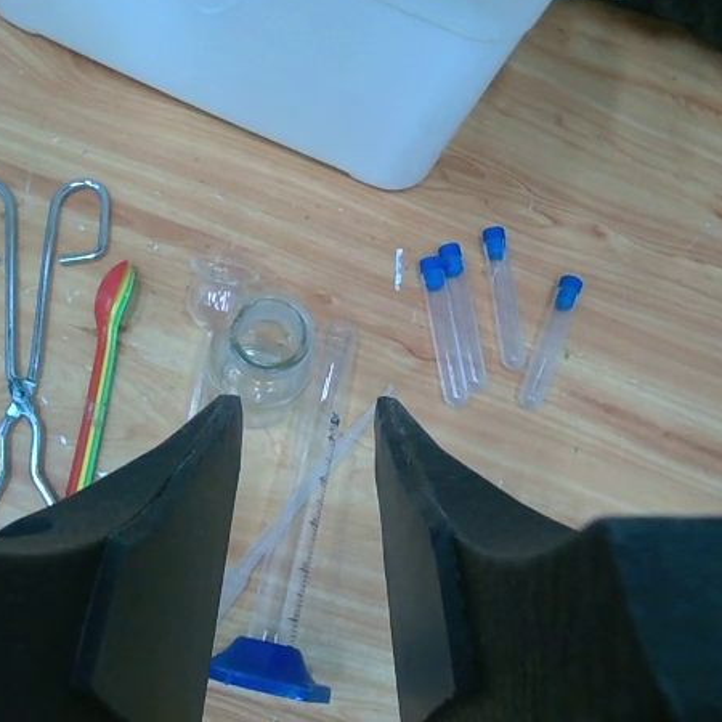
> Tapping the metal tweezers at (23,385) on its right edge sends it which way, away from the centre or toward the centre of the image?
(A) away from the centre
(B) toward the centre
A
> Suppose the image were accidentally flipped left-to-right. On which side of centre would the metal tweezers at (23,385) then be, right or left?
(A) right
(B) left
A
